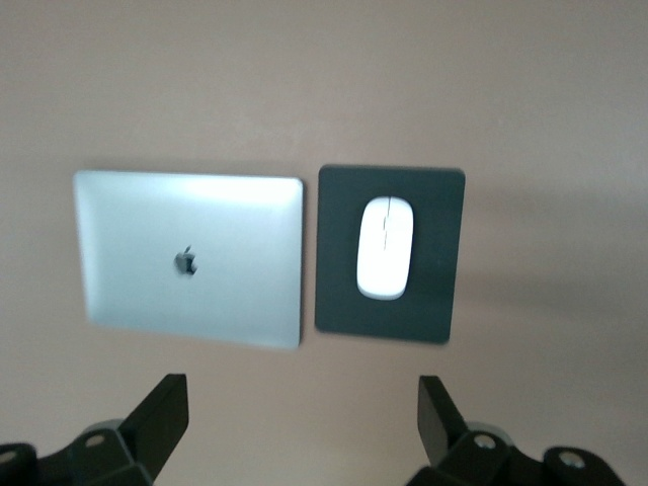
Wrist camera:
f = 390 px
true distance pixel 169,147 to pixel 578,294:
50.6cm
sensor-to-pixel 578,294 distance:
43.4cm
depth reading for pixel 67,46:
47.5cm
